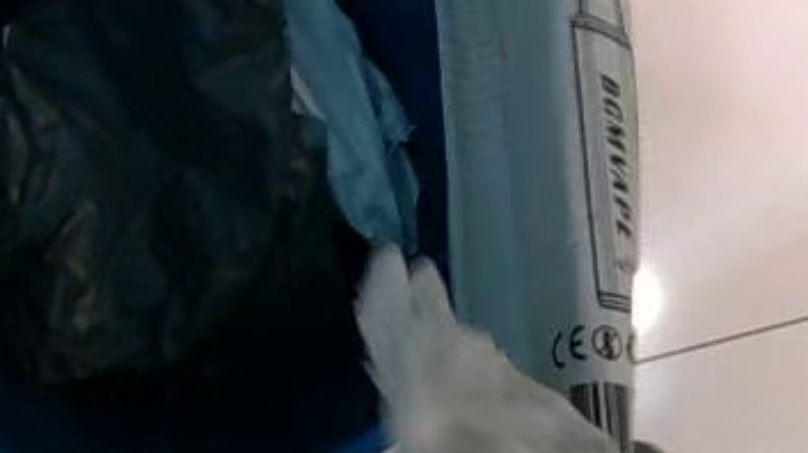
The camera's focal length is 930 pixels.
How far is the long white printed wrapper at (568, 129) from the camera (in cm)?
12.4
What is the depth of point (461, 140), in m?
0.125
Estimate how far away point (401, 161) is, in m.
0.497
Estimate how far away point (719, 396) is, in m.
0.819
